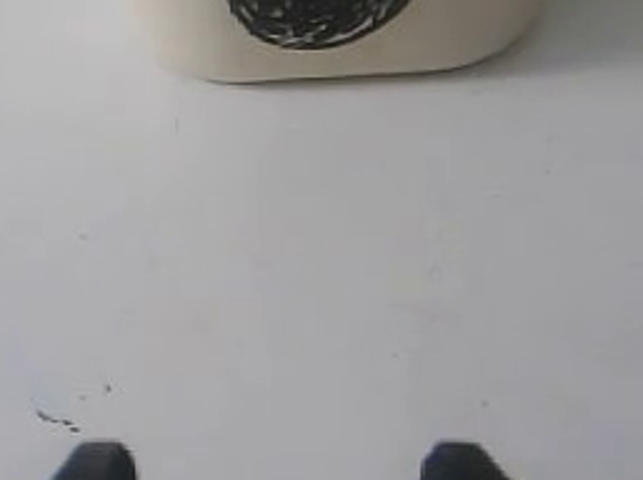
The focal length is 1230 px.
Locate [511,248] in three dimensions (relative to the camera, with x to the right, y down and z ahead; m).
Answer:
(0.053, 0.002, 0.349)

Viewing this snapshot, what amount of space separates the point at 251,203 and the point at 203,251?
0.086 feet

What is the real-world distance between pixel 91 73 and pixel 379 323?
0.569 feet

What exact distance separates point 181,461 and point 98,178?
12.6 centimetres

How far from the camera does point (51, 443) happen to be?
295mm

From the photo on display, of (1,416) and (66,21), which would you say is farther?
(66,21)

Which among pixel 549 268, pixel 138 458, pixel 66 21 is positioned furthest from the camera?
pixel 66 21

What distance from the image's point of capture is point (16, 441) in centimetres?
29.6

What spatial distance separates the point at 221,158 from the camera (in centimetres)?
39.3

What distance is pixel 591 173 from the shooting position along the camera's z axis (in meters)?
0.38

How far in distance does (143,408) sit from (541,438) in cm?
9.6

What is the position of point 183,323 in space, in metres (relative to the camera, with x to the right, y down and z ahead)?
(-0.037, 0.022, 0.328)

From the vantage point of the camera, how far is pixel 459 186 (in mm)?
374

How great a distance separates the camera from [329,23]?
39.2 cm

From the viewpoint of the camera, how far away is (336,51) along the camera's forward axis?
40.0 centimetres

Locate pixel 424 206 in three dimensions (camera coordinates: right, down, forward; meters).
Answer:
(0.030, -0.010, 0.367)

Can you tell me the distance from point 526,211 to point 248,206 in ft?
0.27

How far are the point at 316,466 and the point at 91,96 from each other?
0.19 m

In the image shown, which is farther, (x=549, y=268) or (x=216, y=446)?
(x=549, y=268)

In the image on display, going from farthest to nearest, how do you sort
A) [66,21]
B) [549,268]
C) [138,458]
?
[66,21]
[549,268]
[138,458]

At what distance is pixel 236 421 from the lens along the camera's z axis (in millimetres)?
299

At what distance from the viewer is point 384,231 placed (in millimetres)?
358
